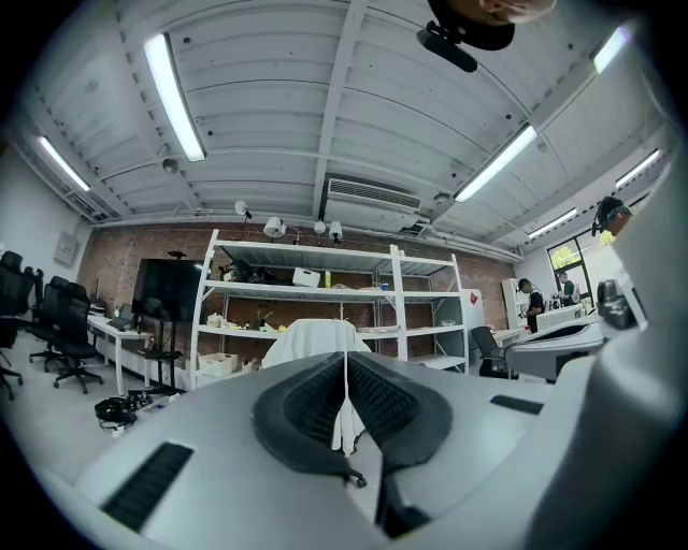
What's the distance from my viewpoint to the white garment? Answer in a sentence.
The white garment sits 0.70 m from the camera.

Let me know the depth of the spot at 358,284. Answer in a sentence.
Relative to the camera, the spot at 358,284 sits at a depth of 2.26 m.

